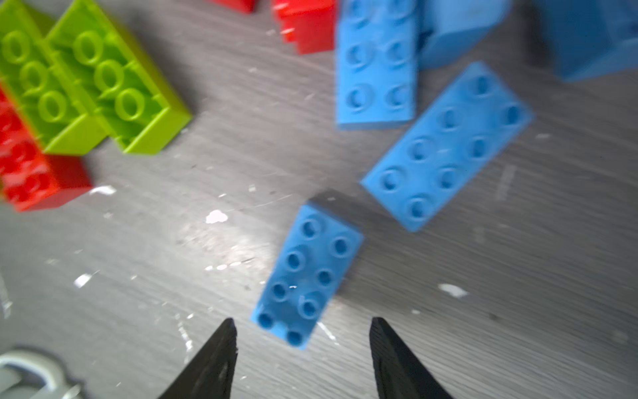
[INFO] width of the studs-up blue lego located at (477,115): 3.1 cm
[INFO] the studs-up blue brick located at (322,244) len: 6.1 cm
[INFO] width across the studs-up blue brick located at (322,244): 3.1 cm
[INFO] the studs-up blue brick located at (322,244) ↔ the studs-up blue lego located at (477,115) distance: 8.2 cm
